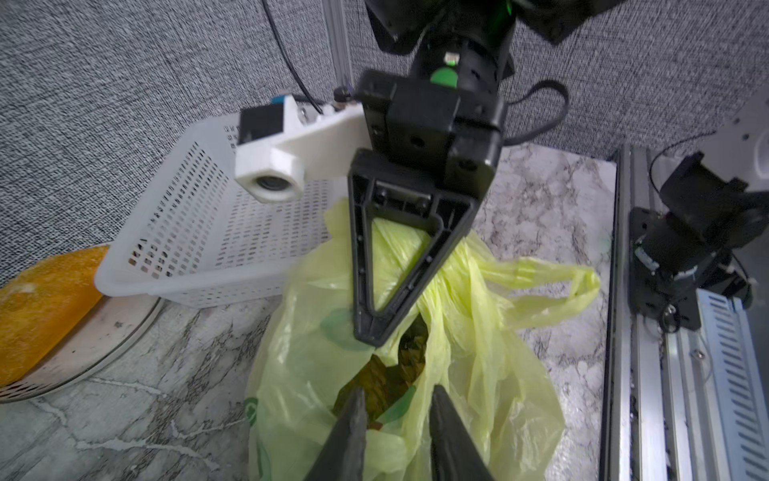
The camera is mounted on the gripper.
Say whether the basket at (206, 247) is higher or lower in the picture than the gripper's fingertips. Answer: higher
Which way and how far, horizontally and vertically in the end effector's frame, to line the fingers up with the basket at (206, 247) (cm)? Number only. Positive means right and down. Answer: (-28.1, 9.9)
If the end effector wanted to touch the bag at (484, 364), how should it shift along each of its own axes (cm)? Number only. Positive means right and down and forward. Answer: (4.6, 2.4, 3.3)
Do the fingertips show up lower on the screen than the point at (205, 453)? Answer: no
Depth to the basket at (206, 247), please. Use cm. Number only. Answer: 40.5
